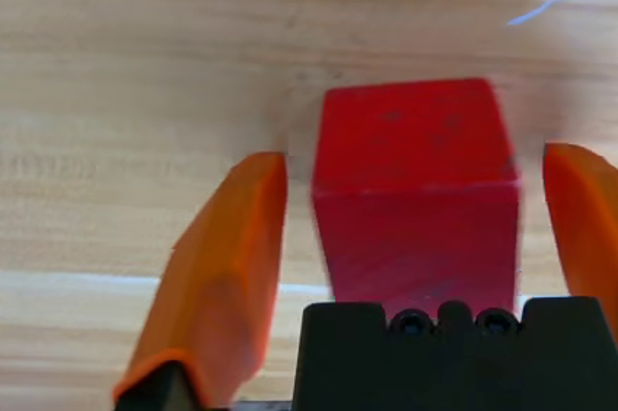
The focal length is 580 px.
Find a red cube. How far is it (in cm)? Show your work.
Pixel: (411, 147)
Opposite edges: (314, 205), (519, 191)
Size in pixels = √((519 - 314)² + (205 - 191)²) = 205 px
Actual size ≈ 3.9 cm
Depth = focal length · actual size / size in pixels = 580 · 3.9 / 205 = 11.0 cm
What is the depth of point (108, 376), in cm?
21.0
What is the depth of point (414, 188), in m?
0.108
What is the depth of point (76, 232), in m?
0.168
